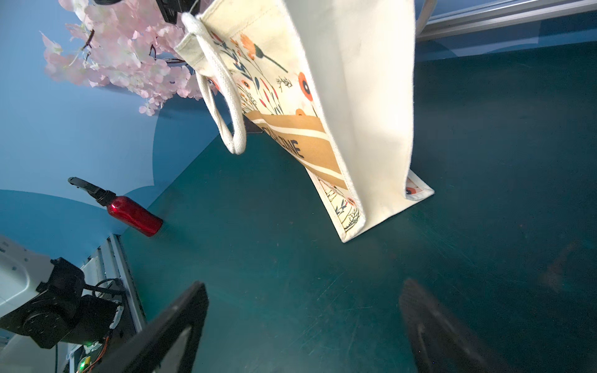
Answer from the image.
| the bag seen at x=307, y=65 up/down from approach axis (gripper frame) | up 9 centimeters |
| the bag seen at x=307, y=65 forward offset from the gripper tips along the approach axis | 13 centimeters |
